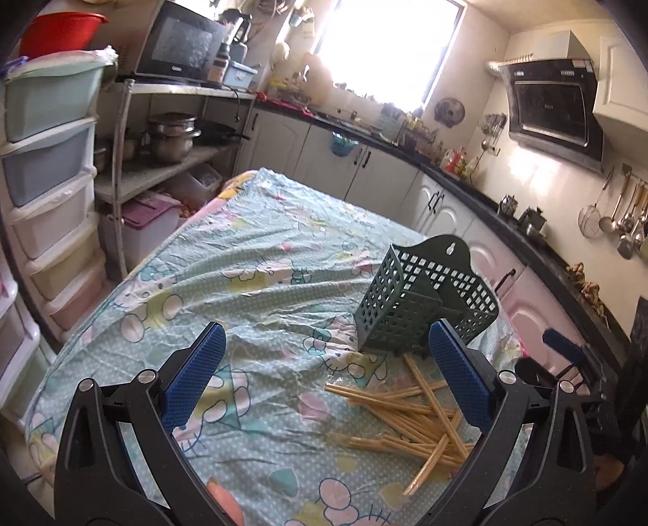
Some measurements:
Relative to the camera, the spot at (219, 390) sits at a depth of 8 in.
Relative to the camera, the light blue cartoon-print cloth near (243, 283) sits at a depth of 13 in.
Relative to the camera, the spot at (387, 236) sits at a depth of 25 in.
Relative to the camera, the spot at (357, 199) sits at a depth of 70 in.
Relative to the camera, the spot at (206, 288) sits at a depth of 11 in.
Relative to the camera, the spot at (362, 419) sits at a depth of 9 in.
